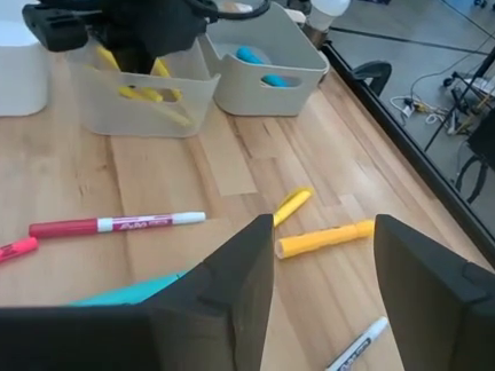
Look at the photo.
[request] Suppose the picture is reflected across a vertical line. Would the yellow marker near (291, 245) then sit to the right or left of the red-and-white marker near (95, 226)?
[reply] left
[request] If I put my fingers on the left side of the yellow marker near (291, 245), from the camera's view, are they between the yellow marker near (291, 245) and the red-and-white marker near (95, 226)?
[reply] yes
